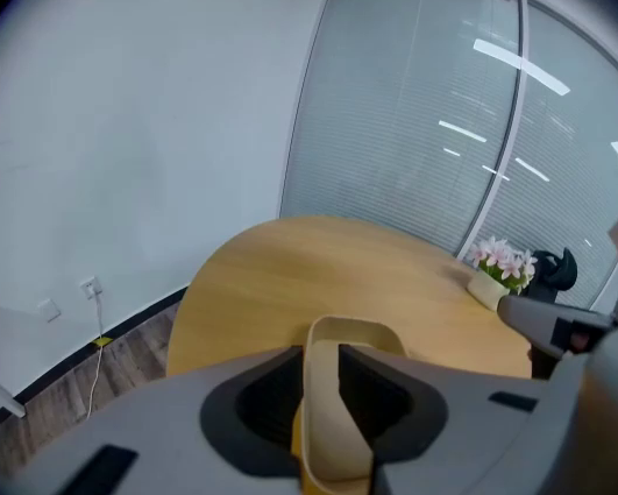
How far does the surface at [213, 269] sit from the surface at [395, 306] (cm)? 33.8
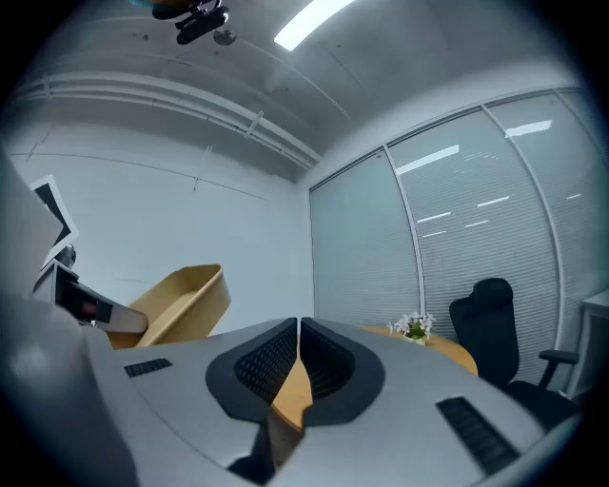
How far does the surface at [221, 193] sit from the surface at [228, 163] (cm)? 40.3
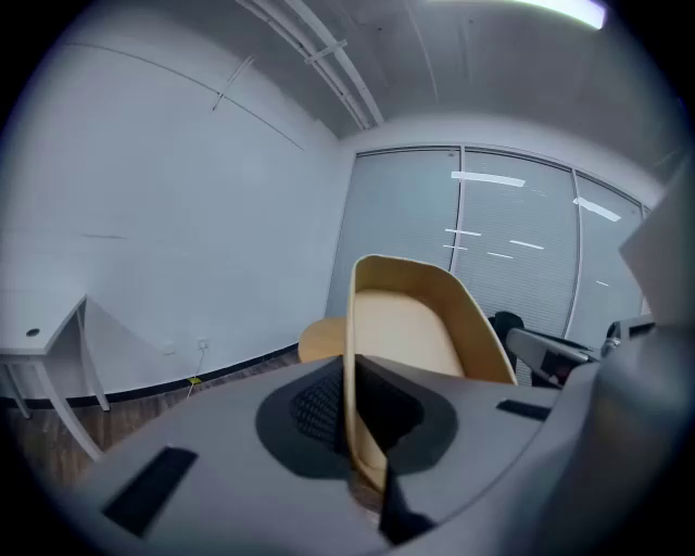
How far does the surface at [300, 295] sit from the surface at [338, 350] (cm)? 106.5
